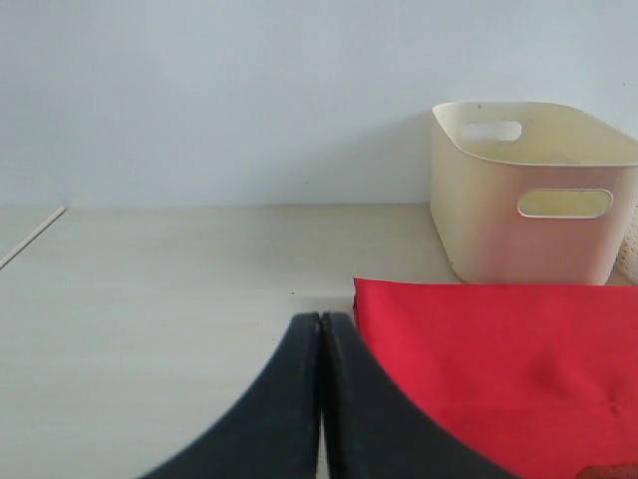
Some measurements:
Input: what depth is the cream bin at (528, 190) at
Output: 44.9 centimeters, roughly.
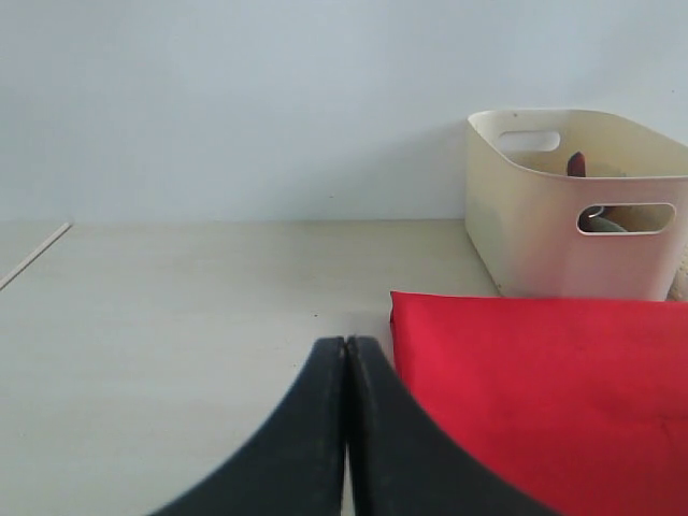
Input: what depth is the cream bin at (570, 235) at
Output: 46.6 centimeters, roughly.
